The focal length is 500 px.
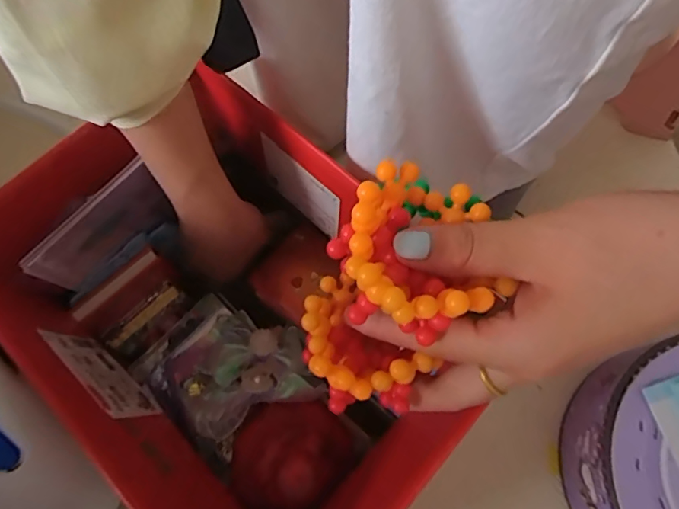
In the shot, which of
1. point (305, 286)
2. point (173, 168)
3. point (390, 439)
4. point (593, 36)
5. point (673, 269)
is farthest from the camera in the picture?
point (305, 286)

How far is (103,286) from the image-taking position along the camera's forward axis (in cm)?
36.5

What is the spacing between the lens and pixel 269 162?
1.178 feet

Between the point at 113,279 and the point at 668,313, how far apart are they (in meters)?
0.342

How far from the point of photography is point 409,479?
9.32 inches

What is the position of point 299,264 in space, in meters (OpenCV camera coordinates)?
(-0.032, 0.008, 0.394)

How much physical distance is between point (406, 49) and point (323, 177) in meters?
0.109

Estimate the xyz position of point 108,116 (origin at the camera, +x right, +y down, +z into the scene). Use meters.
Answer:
(-0.107, -0.064, 0.230)

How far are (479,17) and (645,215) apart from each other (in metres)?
0.097

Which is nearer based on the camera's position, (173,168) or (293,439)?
(173,168)

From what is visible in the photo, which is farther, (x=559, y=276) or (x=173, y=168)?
(x=173, y=168)

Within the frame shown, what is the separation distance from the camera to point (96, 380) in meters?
0.298

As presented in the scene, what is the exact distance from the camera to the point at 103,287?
36.5 centimetres

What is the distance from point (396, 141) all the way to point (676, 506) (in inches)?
11.75

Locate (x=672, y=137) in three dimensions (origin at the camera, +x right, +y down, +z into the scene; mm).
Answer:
(354, -124, 529)

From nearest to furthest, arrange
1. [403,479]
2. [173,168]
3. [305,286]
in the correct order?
[403,479]
[173,168]
[305,286]

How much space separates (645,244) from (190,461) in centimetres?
32.3

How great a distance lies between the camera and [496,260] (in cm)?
17.5

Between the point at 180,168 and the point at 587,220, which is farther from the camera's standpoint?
the point at 180,168

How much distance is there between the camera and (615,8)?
0.597 feet

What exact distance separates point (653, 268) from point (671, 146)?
46.3cm

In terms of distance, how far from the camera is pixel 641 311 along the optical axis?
0.164 m

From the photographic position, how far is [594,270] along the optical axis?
0.161 m
